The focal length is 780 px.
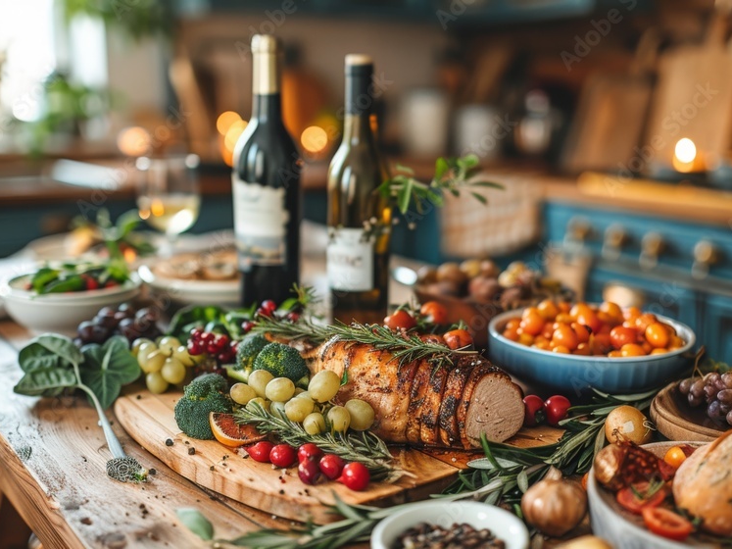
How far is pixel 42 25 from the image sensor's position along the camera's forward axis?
356 cm

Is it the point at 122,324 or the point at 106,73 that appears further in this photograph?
the point at 106,73

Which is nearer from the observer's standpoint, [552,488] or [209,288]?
[552,488]

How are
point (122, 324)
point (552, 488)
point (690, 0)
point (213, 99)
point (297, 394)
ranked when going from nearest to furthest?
point (552, 488), point (297, 394), point (122, 324), point (690, 0), point (213, 99)

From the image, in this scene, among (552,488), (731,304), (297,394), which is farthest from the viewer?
(731,304)

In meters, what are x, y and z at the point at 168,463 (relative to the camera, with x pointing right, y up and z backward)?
(-0.22, -0.21, -0.87)

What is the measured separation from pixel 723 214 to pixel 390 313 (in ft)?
4.73

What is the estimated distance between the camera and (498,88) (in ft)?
12.6

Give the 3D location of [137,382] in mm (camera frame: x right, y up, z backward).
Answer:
(-318, -151, -1098)

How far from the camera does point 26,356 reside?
3.52 feet

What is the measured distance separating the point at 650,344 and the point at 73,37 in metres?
3.36

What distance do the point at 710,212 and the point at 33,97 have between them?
284 centimetres

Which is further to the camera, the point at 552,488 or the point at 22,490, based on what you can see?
the point at 22,490

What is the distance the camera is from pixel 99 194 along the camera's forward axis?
2.67m

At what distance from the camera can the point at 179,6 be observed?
335 cm

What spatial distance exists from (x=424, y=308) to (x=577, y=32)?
9.13 feet

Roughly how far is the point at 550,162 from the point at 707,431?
288cm

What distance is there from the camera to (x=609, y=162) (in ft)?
10.6

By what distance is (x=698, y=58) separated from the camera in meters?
2.95

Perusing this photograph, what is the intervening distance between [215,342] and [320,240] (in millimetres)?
1032

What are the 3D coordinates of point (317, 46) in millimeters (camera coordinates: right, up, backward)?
(-240, 1122, -3846)

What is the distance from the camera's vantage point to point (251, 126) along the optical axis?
4.14 feet

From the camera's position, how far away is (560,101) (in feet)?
11.7
